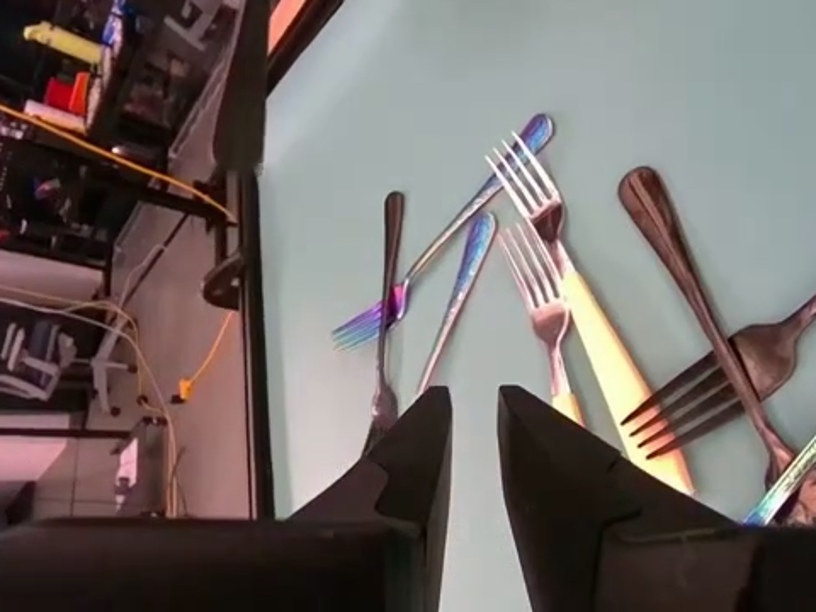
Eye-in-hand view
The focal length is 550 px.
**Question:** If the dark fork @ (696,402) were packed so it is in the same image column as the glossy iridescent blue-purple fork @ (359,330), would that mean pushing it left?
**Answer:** yes

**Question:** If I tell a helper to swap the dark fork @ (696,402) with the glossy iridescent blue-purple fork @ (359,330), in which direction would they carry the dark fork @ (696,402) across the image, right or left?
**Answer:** left

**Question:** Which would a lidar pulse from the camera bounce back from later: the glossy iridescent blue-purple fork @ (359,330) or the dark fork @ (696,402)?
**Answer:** the glossy iridescent blue-purple fork

